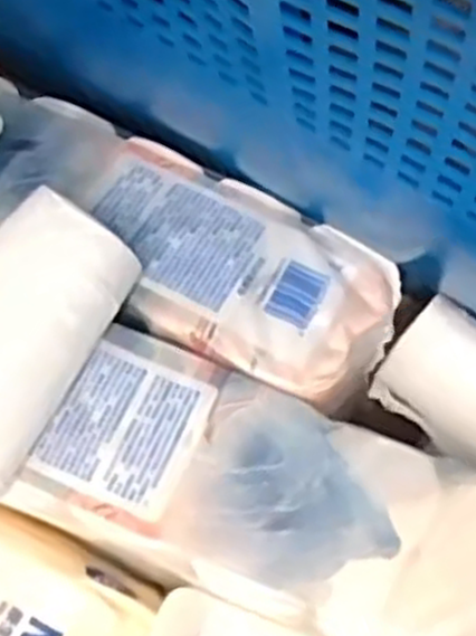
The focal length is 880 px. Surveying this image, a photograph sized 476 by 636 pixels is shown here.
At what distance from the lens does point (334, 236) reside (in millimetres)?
479

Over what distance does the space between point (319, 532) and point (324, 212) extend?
6.59 inches

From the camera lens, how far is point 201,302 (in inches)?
18.29

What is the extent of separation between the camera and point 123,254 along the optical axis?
1.421 feet

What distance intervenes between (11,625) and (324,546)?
0.159 meters

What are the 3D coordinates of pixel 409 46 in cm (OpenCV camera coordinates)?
(4.5, -7.1, 22.2)

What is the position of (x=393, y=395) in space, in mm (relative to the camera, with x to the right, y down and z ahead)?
(91, 44, 514)

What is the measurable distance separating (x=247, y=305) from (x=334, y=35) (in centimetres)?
23.9

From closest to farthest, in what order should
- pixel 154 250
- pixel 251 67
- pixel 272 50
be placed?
pixel 272 50 → pixel 251 67 → pixel 154 250

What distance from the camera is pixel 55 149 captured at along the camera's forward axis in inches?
20.00

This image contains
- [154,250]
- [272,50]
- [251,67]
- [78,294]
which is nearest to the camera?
[272,50]

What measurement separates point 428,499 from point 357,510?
3.4cm

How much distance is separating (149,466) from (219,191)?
15.2 centimetres

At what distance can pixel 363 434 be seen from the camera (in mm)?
438

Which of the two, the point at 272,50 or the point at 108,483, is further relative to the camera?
the point at 108,483

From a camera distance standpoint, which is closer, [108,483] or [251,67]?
[251,67]

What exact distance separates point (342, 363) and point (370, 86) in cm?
21.0

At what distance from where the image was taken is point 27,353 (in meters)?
0.418

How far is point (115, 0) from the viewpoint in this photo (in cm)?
32.8

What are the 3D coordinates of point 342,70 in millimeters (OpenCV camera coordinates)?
(31, -74, 258)

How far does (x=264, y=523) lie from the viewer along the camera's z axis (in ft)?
1.417

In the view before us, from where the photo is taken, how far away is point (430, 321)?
1.625ft

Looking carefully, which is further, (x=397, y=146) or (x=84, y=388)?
(x=84, y=388)
